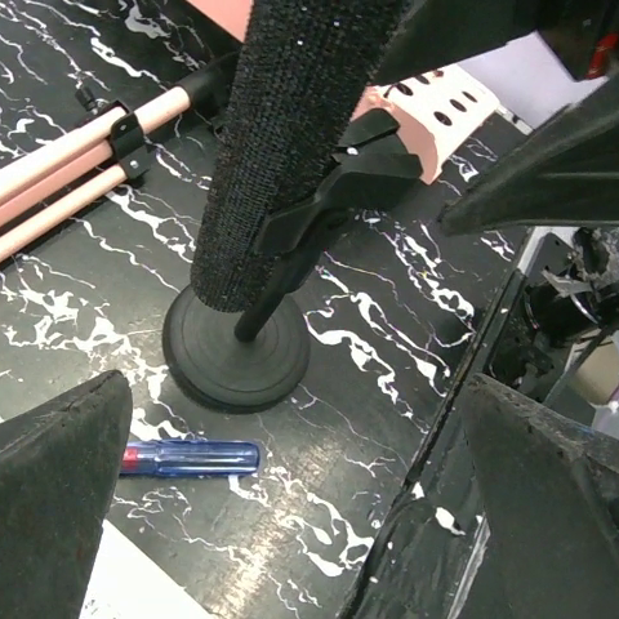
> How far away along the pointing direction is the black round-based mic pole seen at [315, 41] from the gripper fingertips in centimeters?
Roughly 6.2 cm.
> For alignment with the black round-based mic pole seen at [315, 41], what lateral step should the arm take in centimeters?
0.5 cm right.
